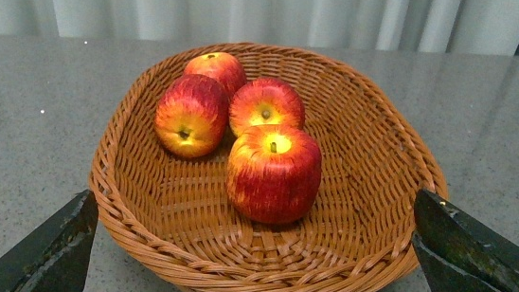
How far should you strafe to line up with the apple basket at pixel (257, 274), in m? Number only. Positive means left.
-0.011
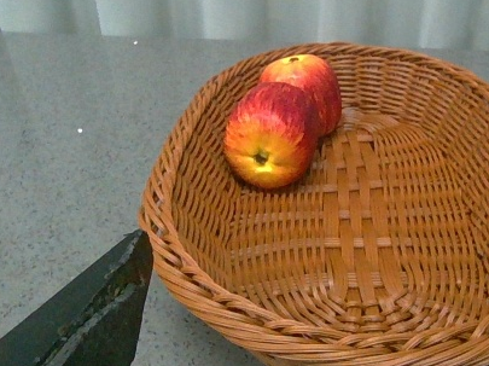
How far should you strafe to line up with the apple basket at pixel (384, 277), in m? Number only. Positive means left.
-0.039
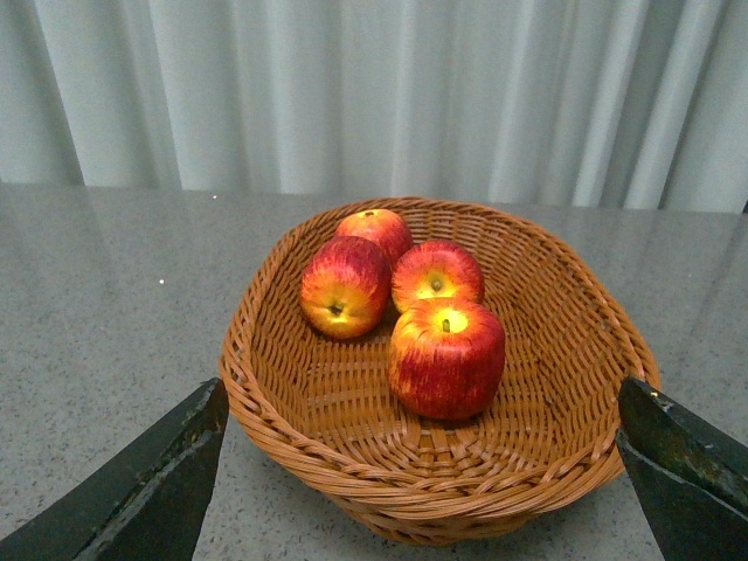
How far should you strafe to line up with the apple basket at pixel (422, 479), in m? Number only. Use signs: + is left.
-0.010
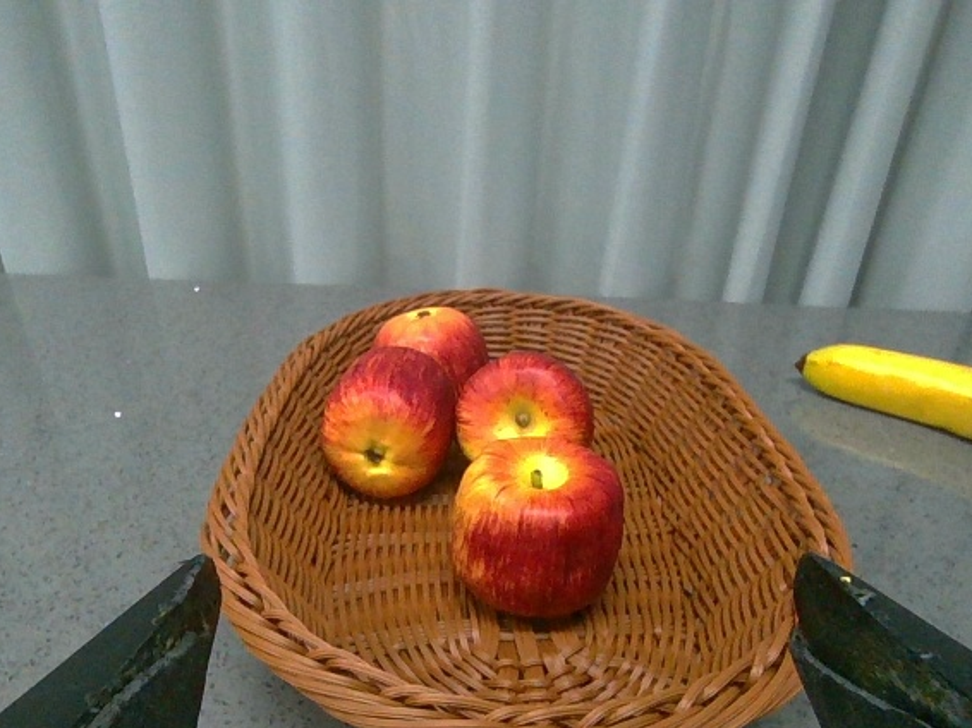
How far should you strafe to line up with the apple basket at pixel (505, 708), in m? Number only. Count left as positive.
-0.010
